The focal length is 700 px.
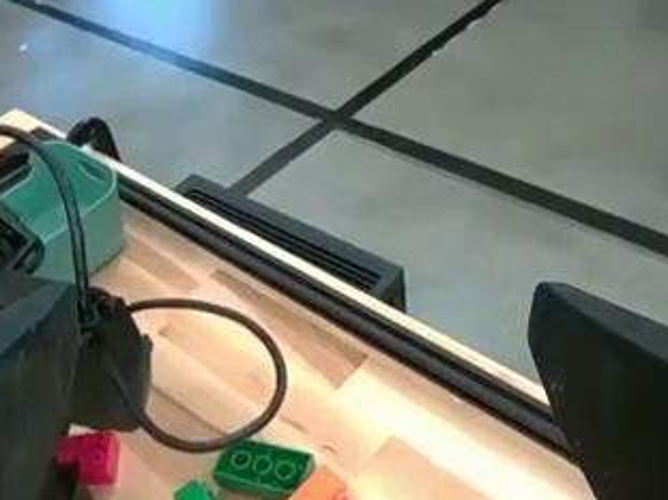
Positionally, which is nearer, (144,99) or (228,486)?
(228,486)

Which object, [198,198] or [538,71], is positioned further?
[538,71]

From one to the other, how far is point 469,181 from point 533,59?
672mm

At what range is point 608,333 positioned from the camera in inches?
3.69

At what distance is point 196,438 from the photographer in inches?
20.85

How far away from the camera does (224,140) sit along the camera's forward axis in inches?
89.71

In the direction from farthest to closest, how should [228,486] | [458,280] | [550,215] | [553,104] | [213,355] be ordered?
[553,104] > [550,215] > [458,280] > [213,355] > [228,486]

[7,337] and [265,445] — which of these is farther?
[265,445]

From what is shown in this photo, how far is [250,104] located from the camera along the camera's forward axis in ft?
7.938

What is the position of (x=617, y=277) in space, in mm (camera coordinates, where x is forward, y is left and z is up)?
(1698, -646, -60)

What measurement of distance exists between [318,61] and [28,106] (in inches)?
45.20

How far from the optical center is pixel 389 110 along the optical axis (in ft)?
7.493

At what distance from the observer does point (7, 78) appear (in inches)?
110.60

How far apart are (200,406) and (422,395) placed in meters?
0.170

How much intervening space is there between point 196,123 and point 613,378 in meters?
2.382

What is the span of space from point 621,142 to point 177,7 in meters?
2.003

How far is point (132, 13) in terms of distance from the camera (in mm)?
3083

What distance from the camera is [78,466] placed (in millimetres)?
464

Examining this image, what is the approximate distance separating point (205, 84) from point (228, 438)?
222.9cm

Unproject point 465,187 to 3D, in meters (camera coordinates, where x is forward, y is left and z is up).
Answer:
(1.984, -0.356, 0.176)

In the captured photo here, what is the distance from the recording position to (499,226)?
1.859m

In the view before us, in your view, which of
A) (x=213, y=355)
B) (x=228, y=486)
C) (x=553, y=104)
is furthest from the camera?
(x=553, y=104)

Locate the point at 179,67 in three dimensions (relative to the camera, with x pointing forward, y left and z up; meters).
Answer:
(2.679, 0.613, 0.722)
